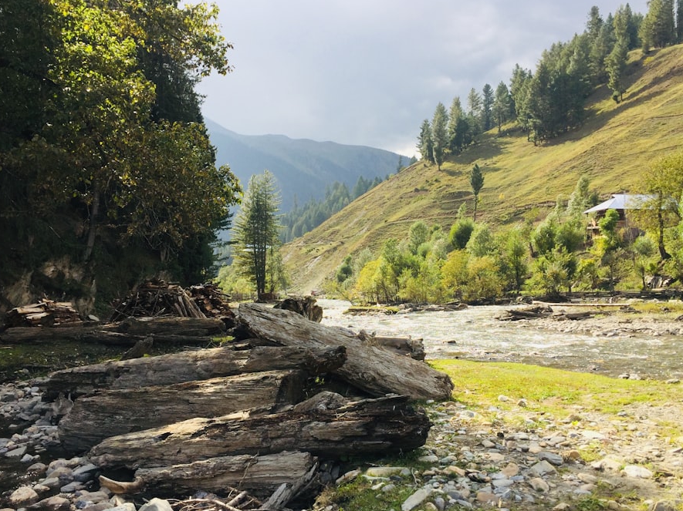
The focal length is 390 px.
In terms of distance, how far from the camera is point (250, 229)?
70508mm

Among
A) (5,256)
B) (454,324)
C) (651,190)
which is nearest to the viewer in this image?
(5,256)

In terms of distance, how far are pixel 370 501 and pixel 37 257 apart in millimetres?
23104

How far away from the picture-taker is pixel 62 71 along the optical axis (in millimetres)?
14380

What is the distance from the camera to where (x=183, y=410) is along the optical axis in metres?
7.76

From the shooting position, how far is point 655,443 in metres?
7.15

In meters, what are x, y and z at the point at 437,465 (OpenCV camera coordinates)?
(1.58, 3.46, 6.27)

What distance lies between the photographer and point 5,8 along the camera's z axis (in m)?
13.6

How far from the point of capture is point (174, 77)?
39.1 metres

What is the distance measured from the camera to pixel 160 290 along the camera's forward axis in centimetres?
1855

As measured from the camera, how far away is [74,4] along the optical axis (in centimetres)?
1547

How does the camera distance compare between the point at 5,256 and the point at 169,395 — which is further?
the point at 5,256

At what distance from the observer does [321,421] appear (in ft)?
21.6

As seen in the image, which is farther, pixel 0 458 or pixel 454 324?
pixel 454 324

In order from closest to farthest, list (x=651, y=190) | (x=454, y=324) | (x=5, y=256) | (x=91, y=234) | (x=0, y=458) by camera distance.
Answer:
(x=0, y=458) → (x=5, y=256) → (x=91, y=234) → (x=454, y=324) → (x=651, y=190)

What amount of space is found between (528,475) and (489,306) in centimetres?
7209

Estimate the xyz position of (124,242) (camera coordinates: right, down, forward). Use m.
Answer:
(-15.77, -0.93, 28.71)

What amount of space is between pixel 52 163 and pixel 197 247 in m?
23.5

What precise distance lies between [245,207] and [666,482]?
6981 centimetres

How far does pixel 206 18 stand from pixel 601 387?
21447mm

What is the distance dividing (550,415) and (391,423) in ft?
16.6

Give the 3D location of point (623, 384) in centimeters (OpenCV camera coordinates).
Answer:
(989, 453, 1327)

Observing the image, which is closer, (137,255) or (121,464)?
(121,464)
